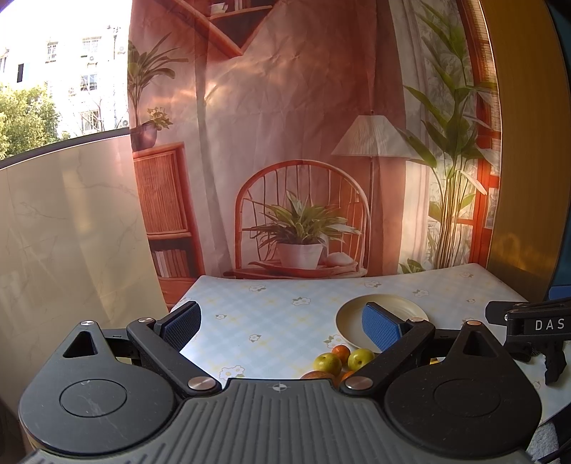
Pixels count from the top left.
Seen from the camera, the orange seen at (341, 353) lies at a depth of 38.9 cm.
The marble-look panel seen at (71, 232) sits 71.3 cm from the camera.
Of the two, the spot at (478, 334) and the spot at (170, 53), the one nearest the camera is the spot at (478, 334).
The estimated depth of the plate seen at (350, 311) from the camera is 51.6 cm.
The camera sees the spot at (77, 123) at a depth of 322.5 cm.
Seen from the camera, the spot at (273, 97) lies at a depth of 59.4 cm.
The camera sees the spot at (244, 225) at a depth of 74.5 cm.
